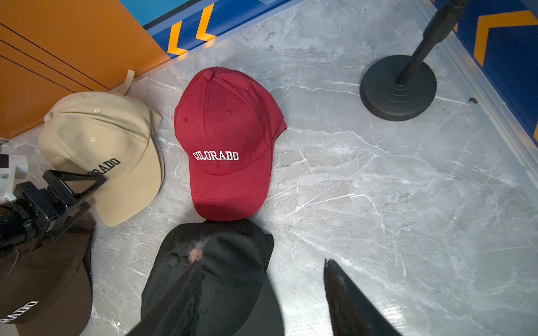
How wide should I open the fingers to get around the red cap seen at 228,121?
Around 172 millimeters.

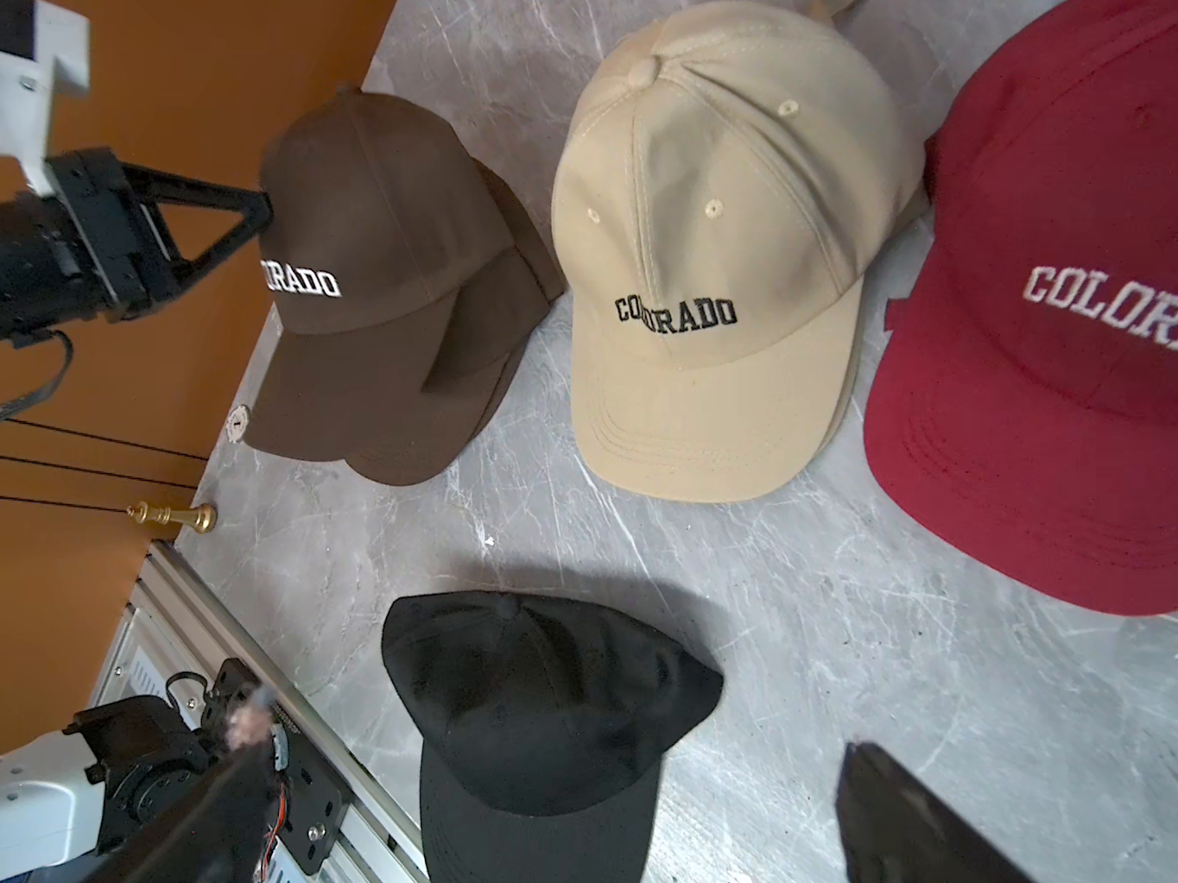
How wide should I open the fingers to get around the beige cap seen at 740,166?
Around 179 millimeters.

